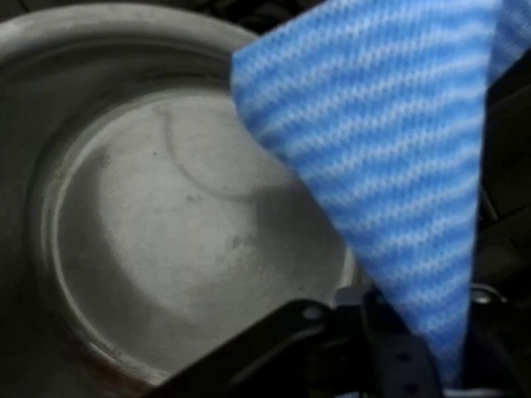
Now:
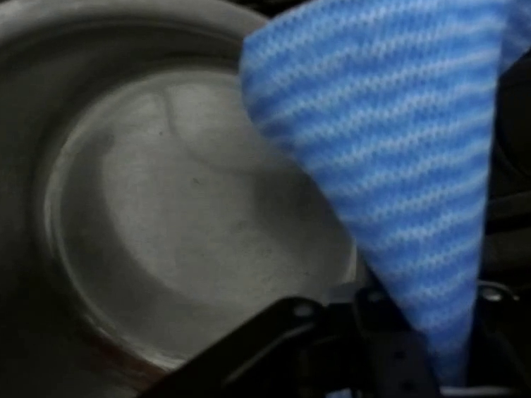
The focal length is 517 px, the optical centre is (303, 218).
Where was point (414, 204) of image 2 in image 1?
moved
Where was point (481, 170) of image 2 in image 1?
moved
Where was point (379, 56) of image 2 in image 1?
moved
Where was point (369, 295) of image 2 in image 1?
on the gripper
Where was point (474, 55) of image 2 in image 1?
moved
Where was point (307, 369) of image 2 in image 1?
on the gripper
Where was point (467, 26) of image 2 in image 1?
moved
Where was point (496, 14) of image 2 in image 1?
moved
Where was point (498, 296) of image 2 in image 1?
on the gripper
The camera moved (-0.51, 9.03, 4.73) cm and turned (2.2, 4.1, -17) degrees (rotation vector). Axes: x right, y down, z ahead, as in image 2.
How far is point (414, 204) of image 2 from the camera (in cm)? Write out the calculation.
Match in image 1: it moved, so can't triangulate
Depth by eye ≈ 11.2 cm
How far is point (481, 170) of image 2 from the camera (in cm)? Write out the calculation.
Match in image 1: it moved, so can't triangulate
Depth by eye ≈ 11.4 cm
